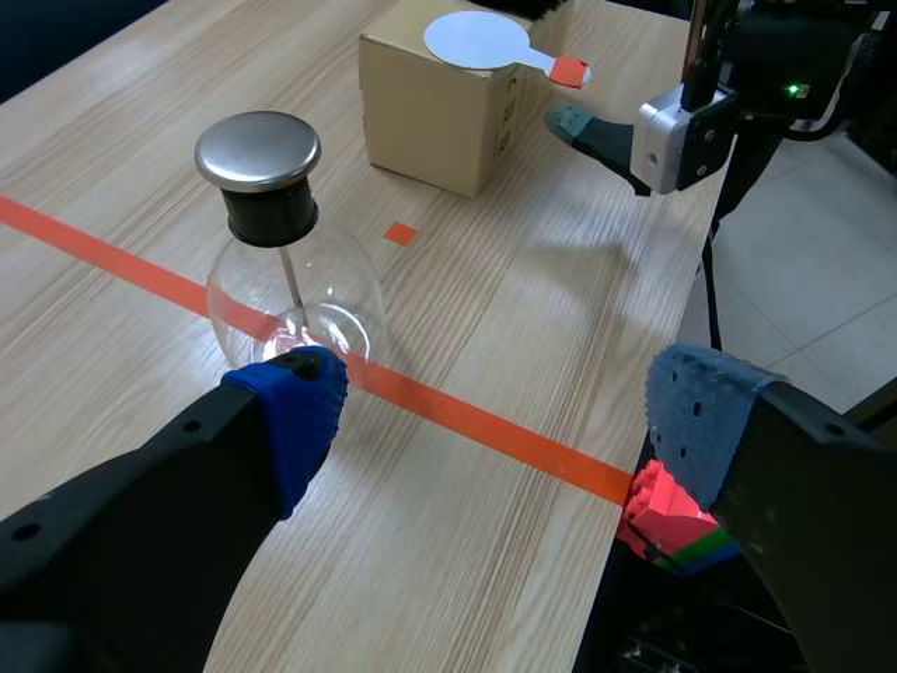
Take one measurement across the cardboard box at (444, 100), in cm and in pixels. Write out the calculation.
True span ≈ 13.8 cm
Endpoints: (363, 32), (506, 152)
Span in pixels = √((506 - 363)² + (152 - 32)²) = 187 px
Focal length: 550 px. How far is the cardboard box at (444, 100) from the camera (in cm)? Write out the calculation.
Depth = focal length × true span / span in pixels = 550 × 13.8 / 187 = 40.6 cm
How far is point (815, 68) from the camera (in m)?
0.29
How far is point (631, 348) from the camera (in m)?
0.36
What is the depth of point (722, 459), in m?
0.10
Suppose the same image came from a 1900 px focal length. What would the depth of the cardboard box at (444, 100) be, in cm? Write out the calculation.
Depth = focal length × true span / span in pixels = 1900 × 13.8 / 187 = 140.2 cm
